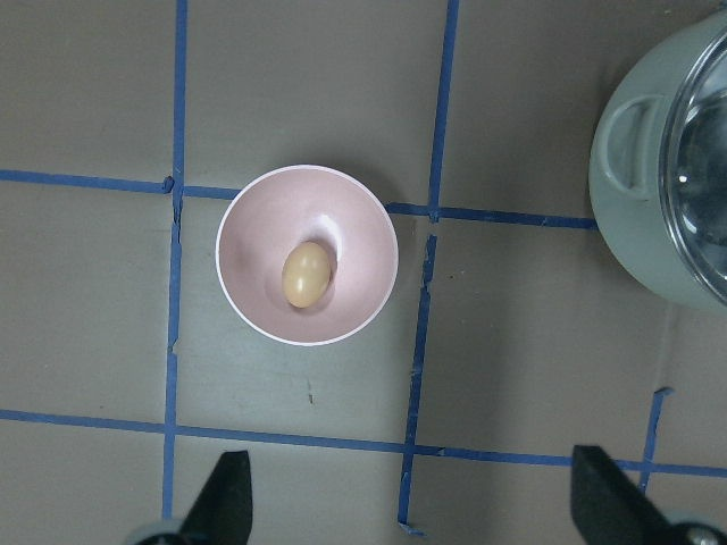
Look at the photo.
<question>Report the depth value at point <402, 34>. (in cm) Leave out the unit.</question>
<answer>46.7</answer>
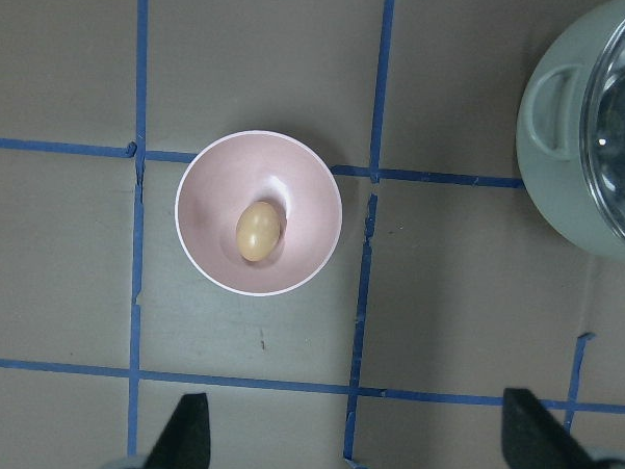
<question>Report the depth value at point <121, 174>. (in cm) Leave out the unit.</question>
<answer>49.3</answer>
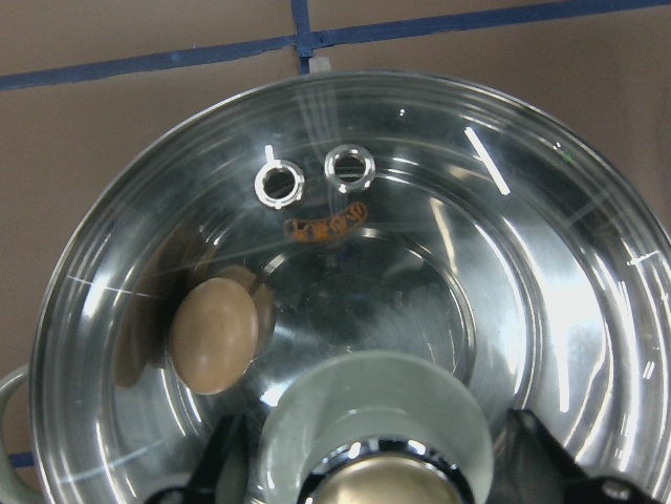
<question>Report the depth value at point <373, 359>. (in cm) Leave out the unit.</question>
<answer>14.1</answer>
